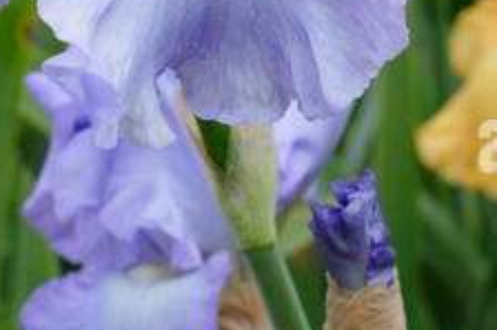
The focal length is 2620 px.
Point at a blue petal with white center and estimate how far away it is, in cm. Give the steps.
Position in the image: (132, 317)
Edges: (23, 322), (218, 311)
Apparent size = √((218 − 23)² + (322 − 311)²) = 195 px
Physical size ≈ 5.0 cm
Distance = focal length × physical size ÷ apparent size = 2620 × 5.0 ÷ 195 = 67.2 cm
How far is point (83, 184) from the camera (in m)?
0.672
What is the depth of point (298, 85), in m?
0.541
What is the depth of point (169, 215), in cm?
66.7
